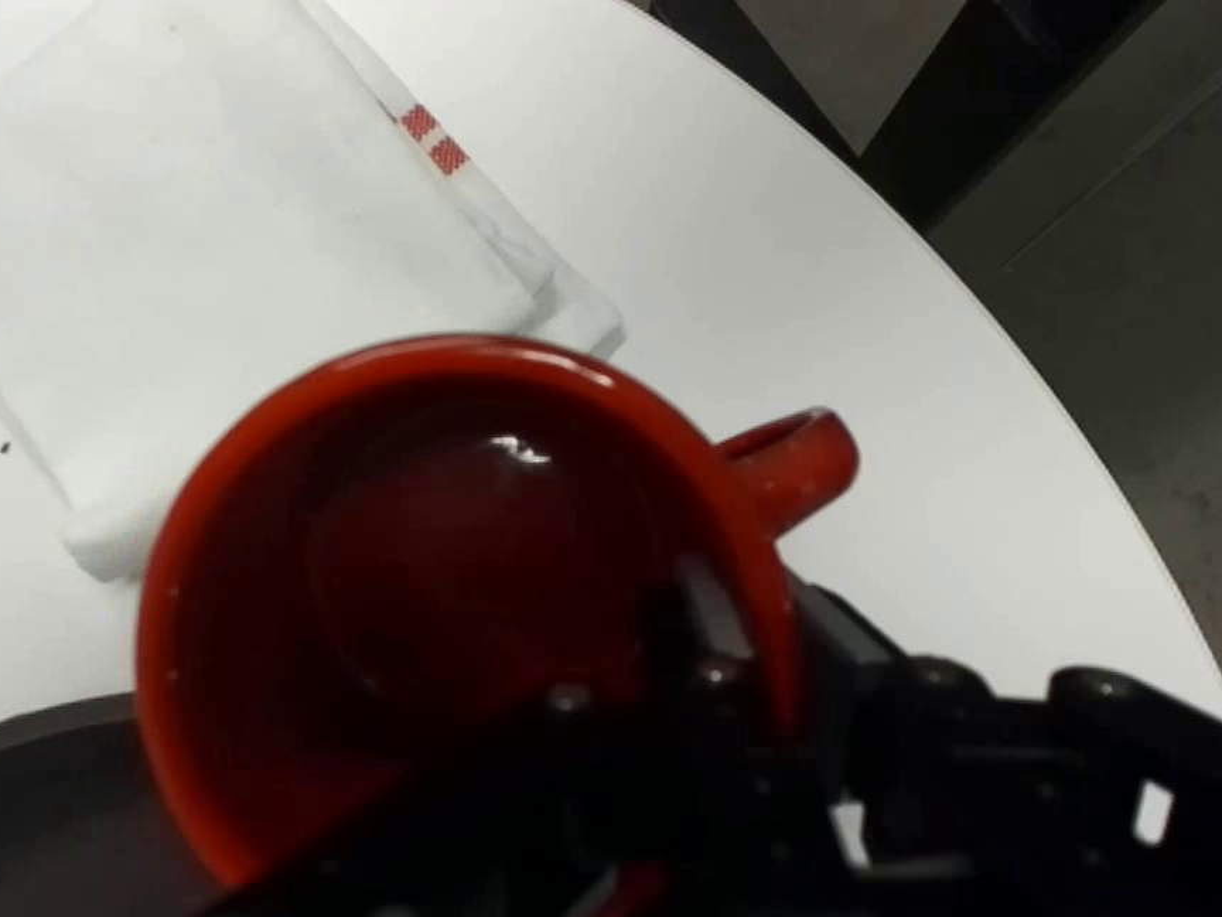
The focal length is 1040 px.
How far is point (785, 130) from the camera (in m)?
0.326
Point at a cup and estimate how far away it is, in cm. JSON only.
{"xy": [434, 518], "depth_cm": 20.2}
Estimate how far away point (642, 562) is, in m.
0.202
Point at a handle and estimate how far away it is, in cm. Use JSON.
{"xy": [792, 457], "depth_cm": 18.3}
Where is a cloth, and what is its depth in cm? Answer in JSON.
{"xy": [195, 214], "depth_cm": 30.1}
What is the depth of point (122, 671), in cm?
30.5
